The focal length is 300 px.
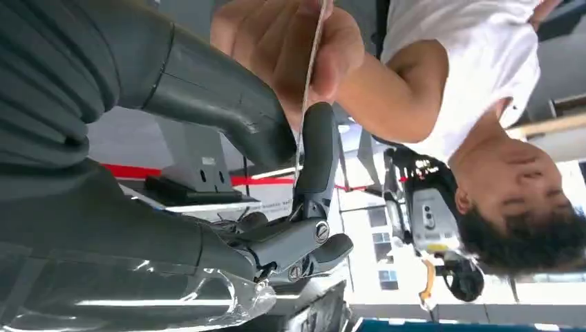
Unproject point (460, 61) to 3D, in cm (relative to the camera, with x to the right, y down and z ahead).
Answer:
(30.2, -19.3, 53.6)

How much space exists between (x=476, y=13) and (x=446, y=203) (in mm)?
1175

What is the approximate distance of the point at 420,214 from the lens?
1.599 metres

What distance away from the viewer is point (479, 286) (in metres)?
1.499

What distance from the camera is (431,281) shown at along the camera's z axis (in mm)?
1607

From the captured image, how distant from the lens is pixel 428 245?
154.4cm

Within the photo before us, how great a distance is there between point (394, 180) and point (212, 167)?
114.7 centimetres

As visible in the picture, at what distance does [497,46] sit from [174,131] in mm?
965

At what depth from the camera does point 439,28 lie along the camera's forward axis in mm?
549

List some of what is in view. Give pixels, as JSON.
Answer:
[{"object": "thin card", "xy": [308, 77]}]

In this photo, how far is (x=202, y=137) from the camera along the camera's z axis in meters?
1.116

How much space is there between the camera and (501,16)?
551 millimetres

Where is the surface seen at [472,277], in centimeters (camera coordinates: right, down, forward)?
(91.8, 55.9, 152.1)

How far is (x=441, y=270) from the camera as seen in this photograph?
5.257ft
